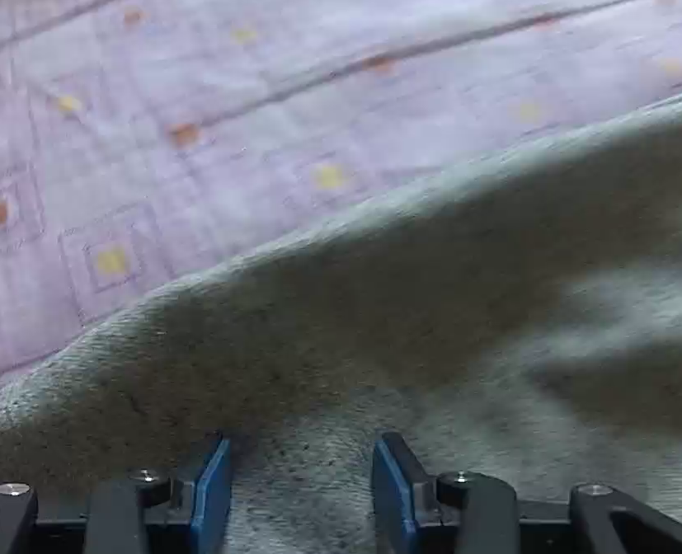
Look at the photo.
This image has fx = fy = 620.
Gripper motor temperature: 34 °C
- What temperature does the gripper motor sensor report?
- The gripper motor temperature is 34 °C.
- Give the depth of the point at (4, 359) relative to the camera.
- 18.9cm.
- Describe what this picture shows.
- A gripper with two blue-padded black fingers is above a crumpled grey-green cloth, with pale purple fabric patterned with small yellow and orange squares beyond it.
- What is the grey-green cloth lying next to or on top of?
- The pale purple patterned fabric
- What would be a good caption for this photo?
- A robot gripper hovers over rumpled fabric.
